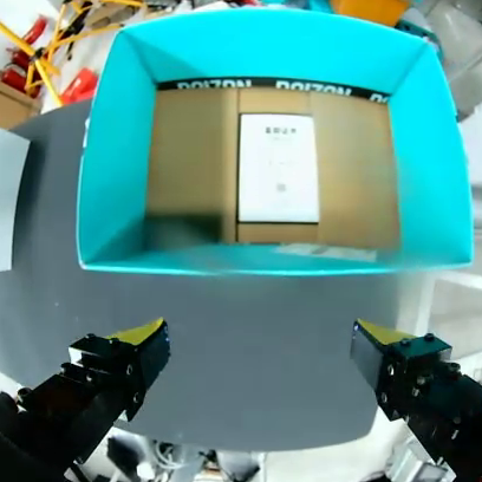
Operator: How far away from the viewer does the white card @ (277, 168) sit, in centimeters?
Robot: 34.7
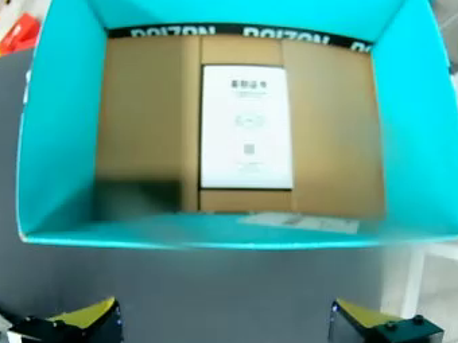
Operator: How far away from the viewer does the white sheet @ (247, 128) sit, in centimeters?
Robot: 34.7
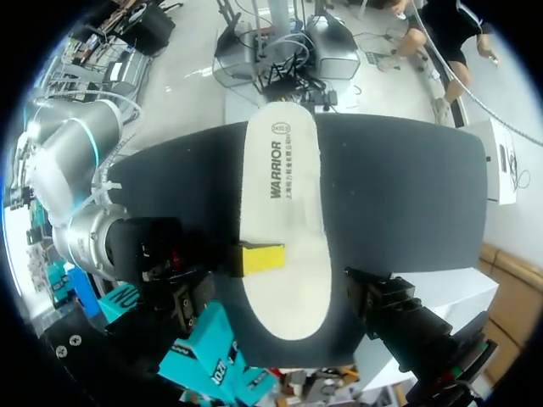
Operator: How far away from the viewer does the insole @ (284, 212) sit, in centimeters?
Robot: 15.4
